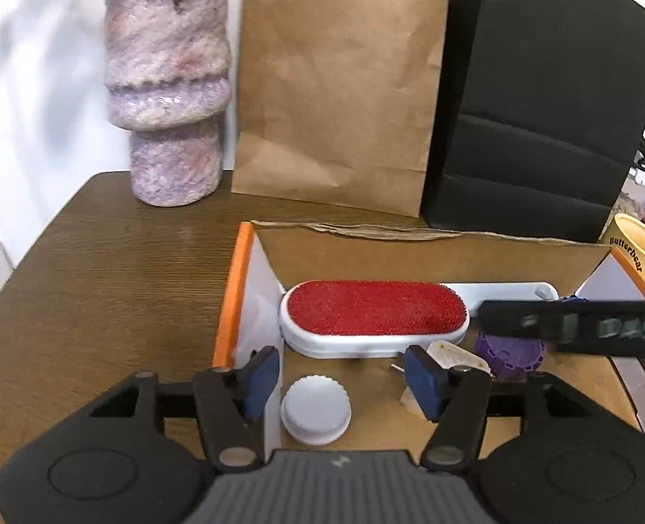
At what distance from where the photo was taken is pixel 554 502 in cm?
3.8

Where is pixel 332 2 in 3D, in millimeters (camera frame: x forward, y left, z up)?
(269, -6, 244)

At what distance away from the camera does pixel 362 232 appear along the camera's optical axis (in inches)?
9.16

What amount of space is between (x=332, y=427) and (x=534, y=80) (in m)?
0.34

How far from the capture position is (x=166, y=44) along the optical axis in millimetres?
236

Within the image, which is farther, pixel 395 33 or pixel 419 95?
pixel 419 95

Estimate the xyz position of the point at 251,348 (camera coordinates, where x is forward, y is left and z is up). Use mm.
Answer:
(175, 36, -44)

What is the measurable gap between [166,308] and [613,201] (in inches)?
19.75

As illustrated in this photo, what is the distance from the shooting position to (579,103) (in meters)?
0.26

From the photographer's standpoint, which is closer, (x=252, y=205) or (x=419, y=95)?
(x=419, y=95)

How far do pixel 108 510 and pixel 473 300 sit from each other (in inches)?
10.24

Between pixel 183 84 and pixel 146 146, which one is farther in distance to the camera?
pixel 146 146

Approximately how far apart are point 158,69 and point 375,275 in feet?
0.81

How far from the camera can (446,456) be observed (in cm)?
5.7

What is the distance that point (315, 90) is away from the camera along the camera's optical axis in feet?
1.04

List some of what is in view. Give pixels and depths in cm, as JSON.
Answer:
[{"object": "white round lid", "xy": [315, 410], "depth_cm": 18.5}, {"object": "yellow mug", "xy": [640, 253], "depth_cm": 24.6}, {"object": "purple toothed cap", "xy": [511, 353], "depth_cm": 21.4}, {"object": "open cardboard box", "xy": [440, 253], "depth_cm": 24.5}, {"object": "brown paper bag", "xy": [339, 86], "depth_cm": 31.2}, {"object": "brown wooden table", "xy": [106, 281], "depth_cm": 26.3}]

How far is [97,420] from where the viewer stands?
63 millimetres

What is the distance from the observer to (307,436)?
0.584ft
